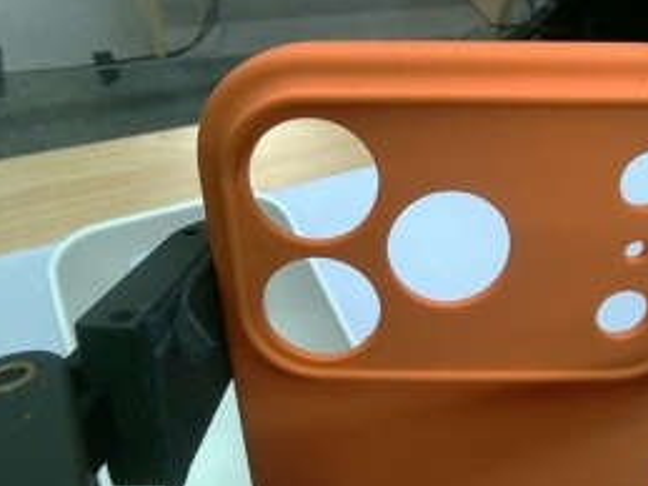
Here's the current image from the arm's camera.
So how far is the surface at [296, 21] from the surface at [624, 26]? (Unit: cm)
100.8 cm
How far is the surface at [601, 422] from me, looking through this camera? (Unit: cm)
7.6 cm
Please compare the surface at [296, 21] and the surface at [421, 382] and say which is nearer to the camera.
the surface at [421, 382]
camera to the surface at [11, 344] longer than camera to the surface at [624, 26]? Write 1 for yes and 0 for no.
0
Hey, which is nearer the camera, the surface at [621, 301] or the surface at [66, 88]?
the surface at [621, 301]
